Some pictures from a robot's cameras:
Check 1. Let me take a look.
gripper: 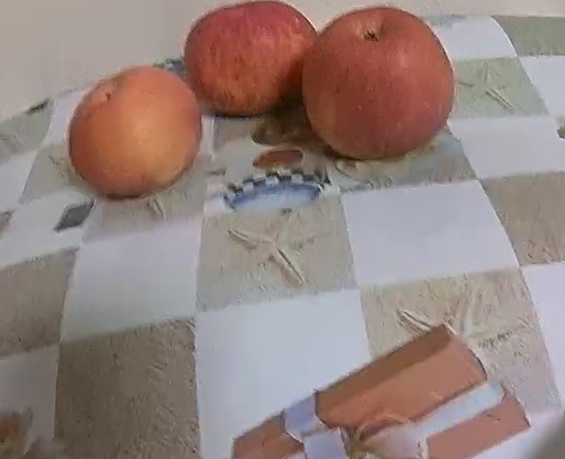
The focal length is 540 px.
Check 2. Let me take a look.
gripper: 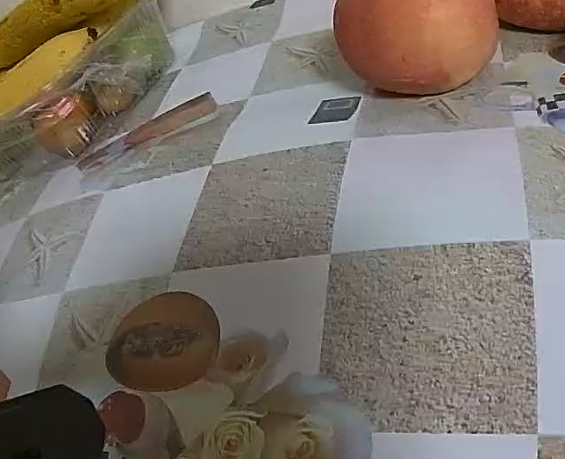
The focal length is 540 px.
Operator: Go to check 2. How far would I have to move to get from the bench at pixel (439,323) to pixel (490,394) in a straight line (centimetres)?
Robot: 2.7
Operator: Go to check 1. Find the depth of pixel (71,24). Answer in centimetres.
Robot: 36.7
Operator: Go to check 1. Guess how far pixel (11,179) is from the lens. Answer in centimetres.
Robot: 34.1
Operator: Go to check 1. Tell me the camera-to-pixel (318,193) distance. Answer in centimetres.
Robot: 25.5
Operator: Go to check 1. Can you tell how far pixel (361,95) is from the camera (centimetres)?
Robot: 23.9
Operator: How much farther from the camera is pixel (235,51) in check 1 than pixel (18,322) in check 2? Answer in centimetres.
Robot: 4.6
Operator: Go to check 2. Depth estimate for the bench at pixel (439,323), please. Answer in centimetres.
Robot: 15.2
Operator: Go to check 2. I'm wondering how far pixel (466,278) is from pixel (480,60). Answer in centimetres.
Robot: 10.6
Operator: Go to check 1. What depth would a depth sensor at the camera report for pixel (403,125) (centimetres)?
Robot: 24.4
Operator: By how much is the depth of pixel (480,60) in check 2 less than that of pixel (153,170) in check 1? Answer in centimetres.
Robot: 5.6
